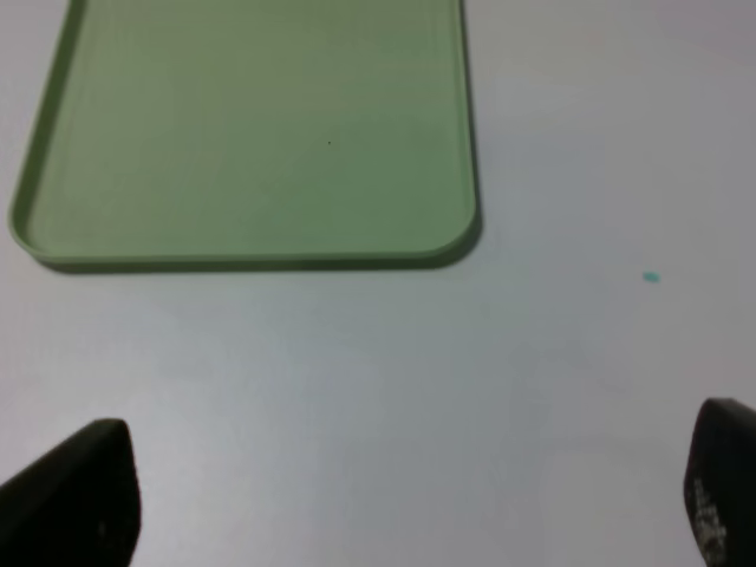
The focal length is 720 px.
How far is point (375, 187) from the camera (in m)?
0.427
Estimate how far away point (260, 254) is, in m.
0.395
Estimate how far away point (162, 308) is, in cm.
39.2
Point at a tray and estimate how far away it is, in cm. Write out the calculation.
Location: (225, 135)
Opposite edges: (33, 135), (470, 135)
Apparent size = 470 - 33 = 437 px
Actual size ≈ 26.6 cm
Distance from the camera = focal length * actual size / apparent size = 720 * 26.6 / 437 = 43.8 cm
